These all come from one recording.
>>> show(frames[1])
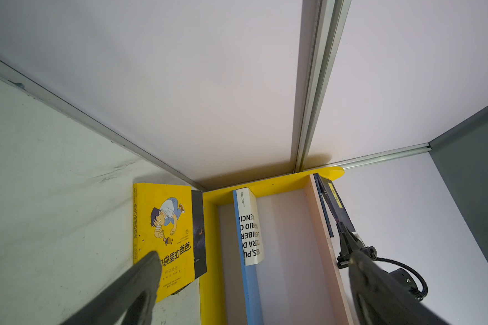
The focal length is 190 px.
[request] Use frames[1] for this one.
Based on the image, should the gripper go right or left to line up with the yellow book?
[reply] left
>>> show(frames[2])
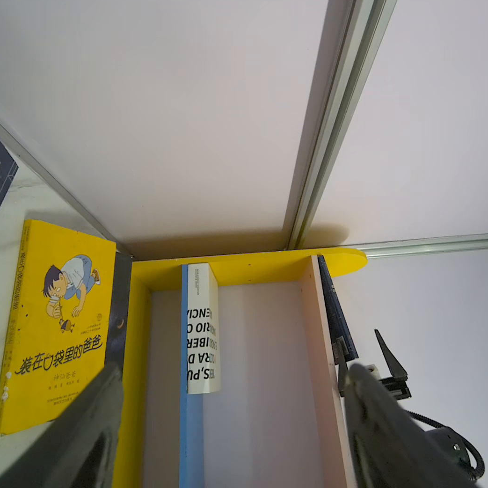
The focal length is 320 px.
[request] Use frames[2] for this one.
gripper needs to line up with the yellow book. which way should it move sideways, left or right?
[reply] left
